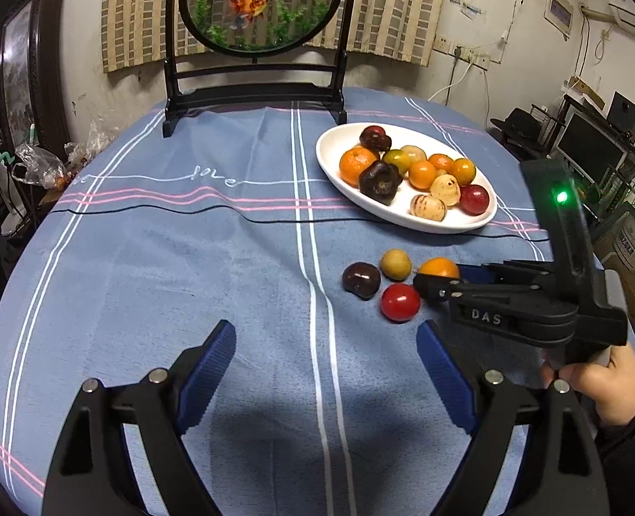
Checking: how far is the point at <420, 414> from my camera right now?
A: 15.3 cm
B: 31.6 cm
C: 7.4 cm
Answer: A
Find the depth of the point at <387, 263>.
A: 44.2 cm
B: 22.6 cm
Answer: B
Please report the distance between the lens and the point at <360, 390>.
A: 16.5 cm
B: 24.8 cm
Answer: A
